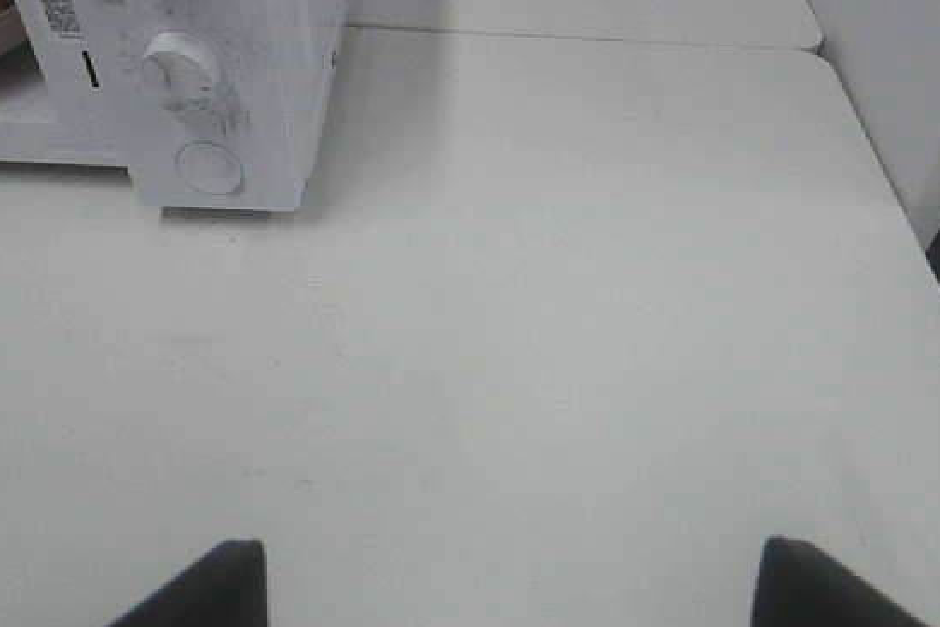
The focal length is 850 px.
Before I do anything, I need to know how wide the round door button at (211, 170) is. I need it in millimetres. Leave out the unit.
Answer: 36
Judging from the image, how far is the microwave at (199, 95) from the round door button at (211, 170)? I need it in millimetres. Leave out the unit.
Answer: 61
